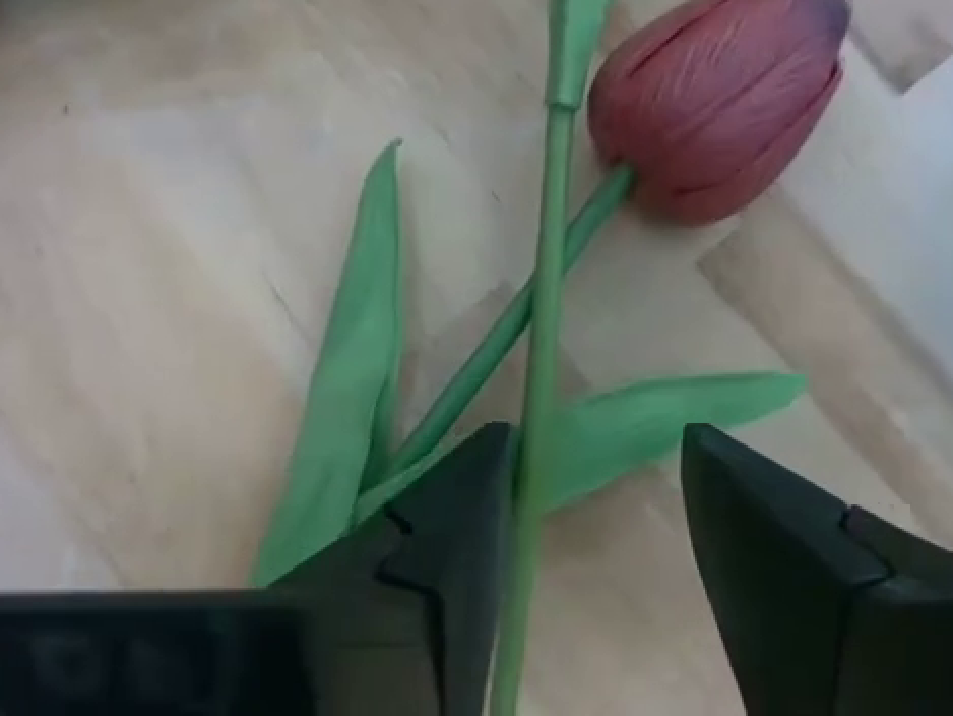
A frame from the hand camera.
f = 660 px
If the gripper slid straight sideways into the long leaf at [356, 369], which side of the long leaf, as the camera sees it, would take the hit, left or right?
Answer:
Right.
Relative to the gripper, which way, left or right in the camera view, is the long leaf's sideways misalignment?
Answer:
Left.
